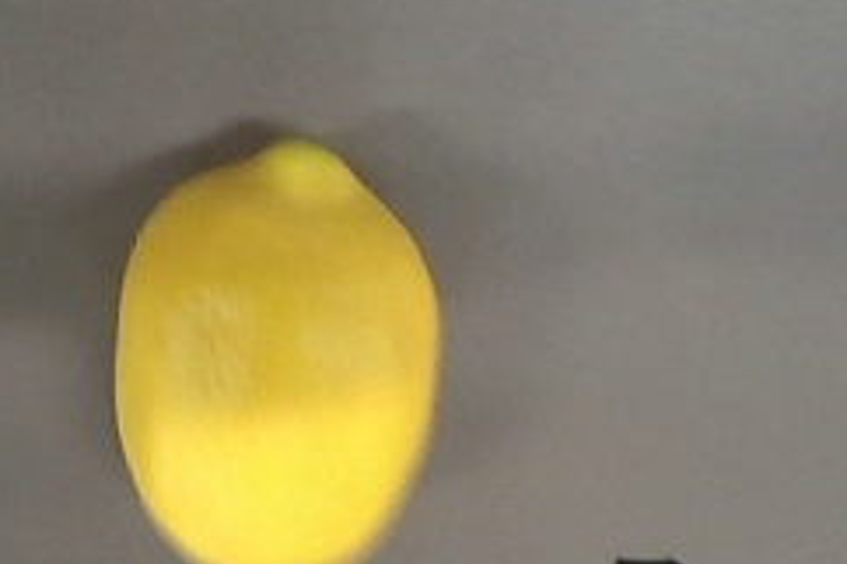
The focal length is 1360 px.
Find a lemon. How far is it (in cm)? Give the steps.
Location: (281, 317)
Edge pixels: (117, 366), (435, 366)
Size in pixels = 435 − 117 = 318 px
Real size ≈ 6.0 cm
Depth = focal length × real size / size in pixels = 1360 × 6.0 / 318 = 25.7 cm
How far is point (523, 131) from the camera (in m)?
0.280
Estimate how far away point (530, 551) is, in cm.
31.0
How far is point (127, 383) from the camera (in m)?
0.255
